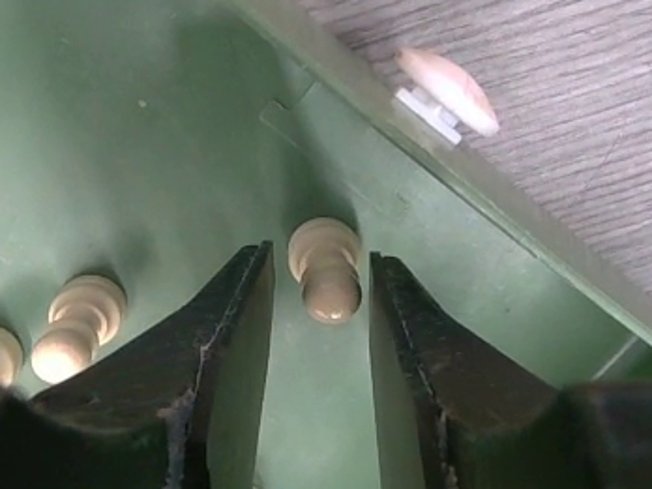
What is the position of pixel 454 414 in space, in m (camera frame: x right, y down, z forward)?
(0.012, 0.016, 0.070)

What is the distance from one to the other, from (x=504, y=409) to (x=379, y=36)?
99 mm

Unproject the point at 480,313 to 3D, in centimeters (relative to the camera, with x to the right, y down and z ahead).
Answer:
(3.7, 1.6, 17.6)

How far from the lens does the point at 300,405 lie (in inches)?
7.19

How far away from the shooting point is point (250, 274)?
13.0 cm

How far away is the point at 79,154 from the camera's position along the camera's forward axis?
0.515 feet

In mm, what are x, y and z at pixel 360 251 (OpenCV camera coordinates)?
(8, 1, 167)

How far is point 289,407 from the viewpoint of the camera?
18.3 centimetres

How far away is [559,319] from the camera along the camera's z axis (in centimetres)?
17.8

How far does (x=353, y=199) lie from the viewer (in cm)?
16.4

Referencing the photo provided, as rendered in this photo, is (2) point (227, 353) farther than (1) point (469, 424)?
Yes

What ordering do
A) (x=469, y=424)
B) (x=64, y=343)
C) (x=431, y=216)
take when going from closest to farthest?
(x=469, y=424) → (x=64, y=343) → (x=431, y=216)

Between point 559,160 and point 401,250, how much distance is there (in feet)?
0.135

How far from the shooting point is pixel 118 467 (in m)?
0.048

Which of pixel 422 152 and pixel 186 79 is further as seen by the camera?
pixel 186 79

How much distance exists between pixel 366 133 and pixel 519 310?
0.188 ft

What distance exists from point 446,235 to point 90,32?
0.292 feet

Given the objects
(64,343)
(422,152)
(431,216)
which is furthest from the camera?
(431,216)

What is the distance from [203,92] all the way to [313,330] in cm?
6.1

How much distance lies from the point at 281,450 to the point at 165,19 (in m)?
0.107

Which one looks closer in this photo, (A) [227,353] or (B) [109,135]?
(A) [227,353]

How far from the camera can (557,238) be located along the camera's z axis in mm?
124

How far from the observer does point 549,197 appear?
0.168 metres
